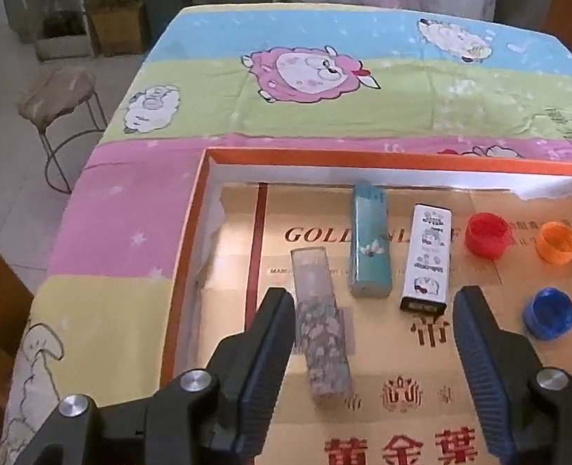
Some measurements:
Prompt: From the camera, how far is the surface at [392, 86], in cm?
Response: 37.6 cm

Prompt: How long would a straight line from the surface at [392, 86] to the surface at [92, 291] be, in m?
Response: 0.309 m

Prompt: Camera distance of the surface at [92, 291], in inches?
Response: 9.7 in

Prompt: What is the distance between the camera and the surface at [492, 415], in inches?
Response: 2.9 in

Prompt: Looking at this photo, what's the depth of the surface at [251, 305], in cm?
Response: 23.7 cm

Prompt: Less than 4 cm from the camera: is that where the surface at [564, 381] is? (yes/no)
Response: no

